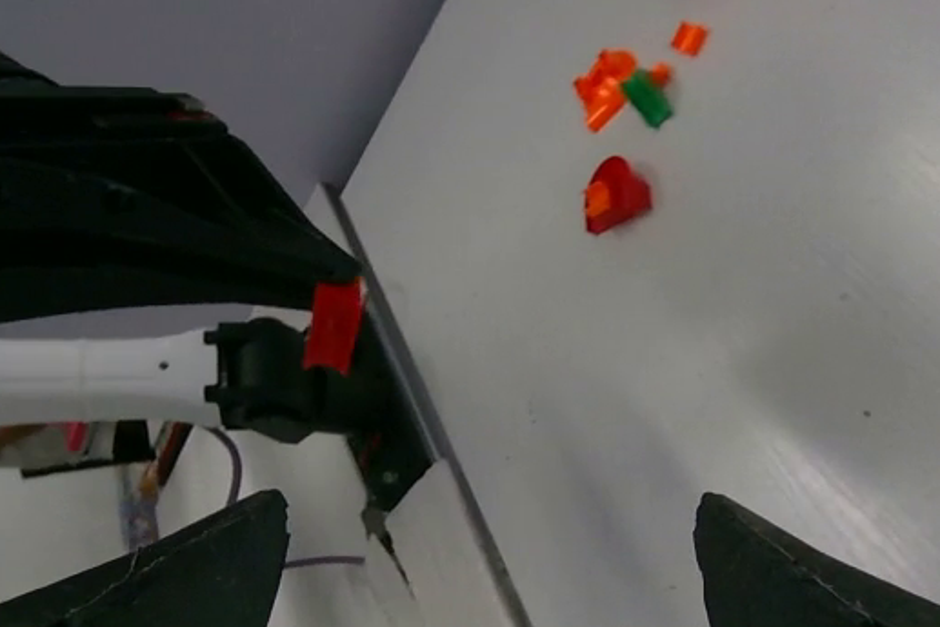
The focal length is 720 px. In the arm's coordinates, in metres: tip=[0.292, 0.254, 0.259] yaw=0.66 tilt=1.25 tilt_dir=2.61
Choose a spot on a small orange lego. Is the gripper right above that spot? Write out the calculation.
Small orange lego: pixel (688, 40)
Where the gripper would land: (919, 538)
Gap right in the picture ≈ -0.095 m
Gap up in the picture ≈ 0.300 m
Picture right, in the arm's axes = (cos(yaw), sin(yaw)) = (cos(0.66), sin(0.66)) = (0.790, 0.613)
Picture up, in the arm's axes = (-sin(yaw), cos(yaw)) = (-0.613, 0.790)
Move = gap right · picture right + gap up · picture up = -0.095 · (0.790, 0.613) + 0.300 · (-0.613, 0.790) = (-0.259, 0.179) m
Target = tip + move = (0.292, 0.254) + (-0.259, 0.179) = (0.033, 0.433) m
Distance to move = √((-0.259)² + 0.179²) = 0.315 m
Lined up (within 0.02 m)? 0.315 ≥ 0.02, so no
